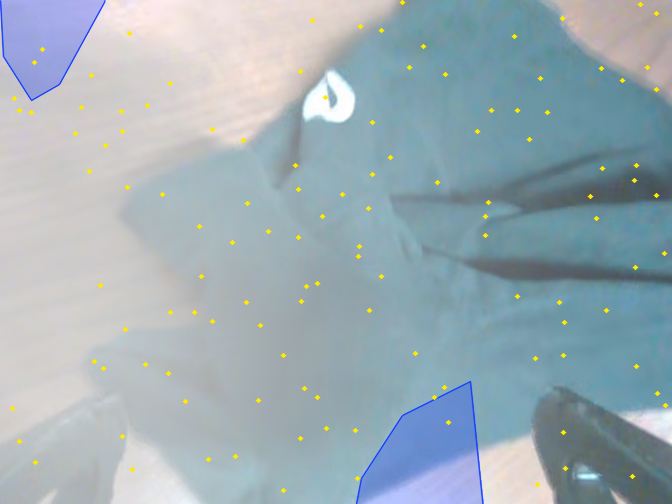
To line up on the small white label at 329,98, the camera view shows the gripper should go up.
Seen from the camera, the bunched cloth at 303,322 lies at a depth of 6.6 in.
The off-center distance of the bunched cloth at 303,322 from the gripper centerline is 0.4 in left.
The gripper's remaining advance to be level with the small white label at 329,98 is 5.6 in.
